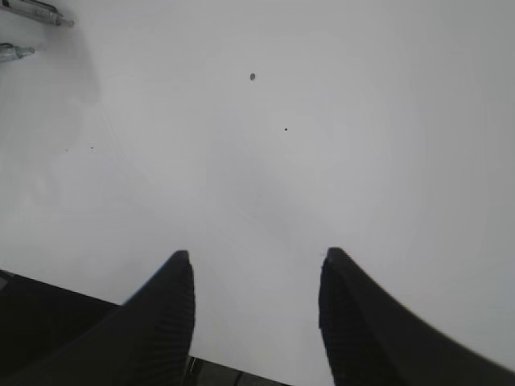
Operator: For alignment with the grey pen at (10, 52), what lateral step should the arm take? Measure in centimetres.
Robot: left: 20.9 cm
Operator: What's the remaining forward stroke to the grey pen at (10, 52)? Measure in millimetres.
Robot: 268 mm
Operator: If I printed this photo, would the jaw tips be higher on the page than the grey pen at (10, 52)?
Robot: no
